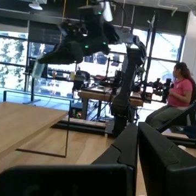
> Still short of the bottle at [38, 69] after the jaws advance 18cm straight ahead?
yes
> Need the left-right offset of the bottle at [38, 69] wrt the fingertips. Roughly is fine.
About 9in to the left, I think.
